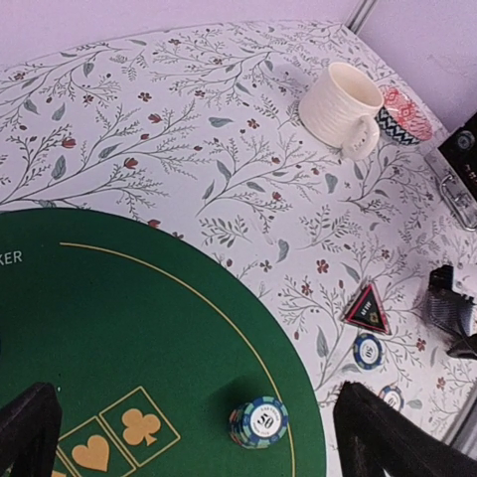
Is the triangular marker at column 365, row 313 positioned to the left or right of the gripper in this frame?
Right

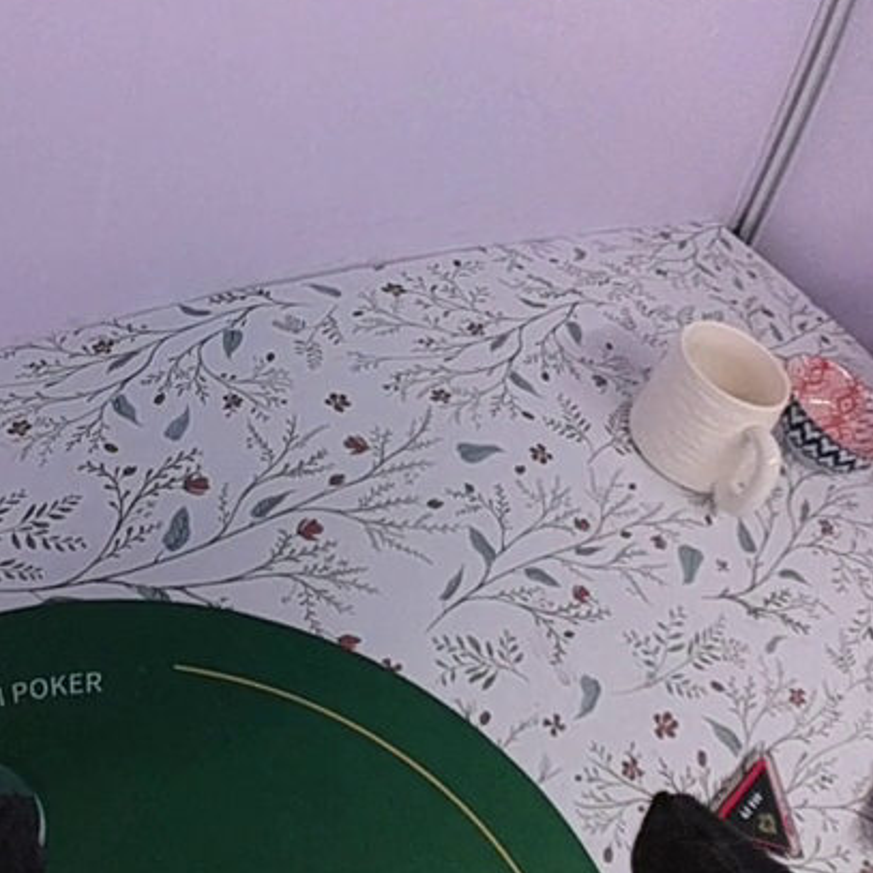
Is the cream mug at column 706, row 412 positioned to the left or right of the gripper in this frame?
Right

